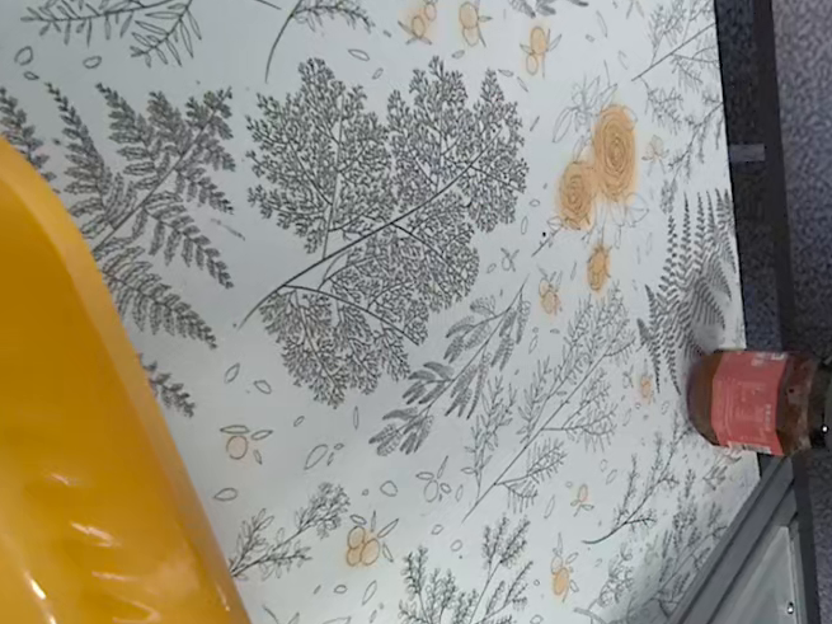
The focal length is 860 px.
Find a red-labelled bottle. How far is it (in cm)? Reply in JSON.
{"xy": [769, 399], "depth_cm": 48.5}
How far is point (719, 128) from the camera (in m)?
0.530
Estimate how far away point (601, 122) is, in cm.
42.2
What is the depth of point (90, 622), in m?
0.224
